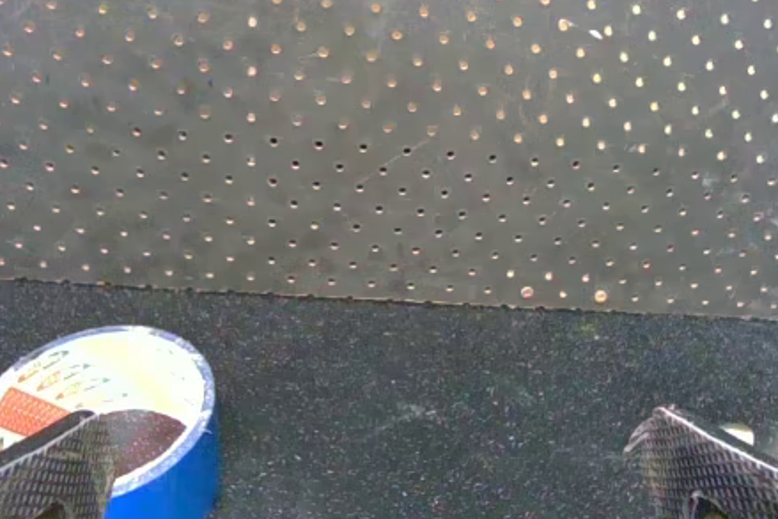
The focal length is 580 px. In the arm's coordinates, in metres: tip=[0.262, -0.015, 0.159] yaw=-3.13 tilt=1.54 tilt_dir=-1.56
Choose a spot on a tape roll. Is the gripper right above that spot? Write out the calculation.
Tape roll: pixel (178, 493)
Spot straight below the gripper: below the picture
Gap right in the picture ≈ -0.065 m
Gap up in the picture ≈ 0.068 m
Picture right, in the arm's axes = (cos(yaw), sin(yaw)) = (cos(-3.13), sin(-3.13)) = (-1.000, -0.012)
Picture up, in the arm's axes = (-sin(yaw), cos(yaw)) = (0.012, -1.000)
Move = gap right · picture right + gap up · picture up = -0.065 · (-1.000, -0.012) + 0.068 · (0.012, -1.000) = (0.066, -0.067) m
New position = tip + move = (0.262, -0.015) + (0.066, -0.067) = (0.328, -0.082) m
Distance to move = √(0.066² + (-0.067)²) = 0.094 m
Lined up (within 0.02 m)? 0.094 ≥ 0.02, so no
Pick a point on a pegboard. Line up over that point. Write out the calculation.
Pegboard: pixel (383, 128)
Spot straight below the gripper: below the picture
Gap right in the picture ≈ 0.000 m
Gap up in the picture ≈ 0.239 m
Picture right, in the arm's axes = (cos(yaw), sin(yaw)) = (cos(-3.13), sin(-3.13)) = (-1.000, -0.012)
Picture up, in the arm's axes = (-sin(yaw), cos(yaw)) = (0.012, -1.000)
Move = gap right · picture right + gap up · picture up = 0.000 · (-1.000, -0.012) + 0.239 · (0.012, -1.000) = (0.003, -0.239) m
New position = tip + move = (0.262, -0.015) + (0.003, -0.239) = (0.265, -0.254) m
Distance to move = √(0.003² + (-0.239)²) = 0.239 m
Already lined up (within 0.02 m)? 0.239 ≥ 0.02, so no
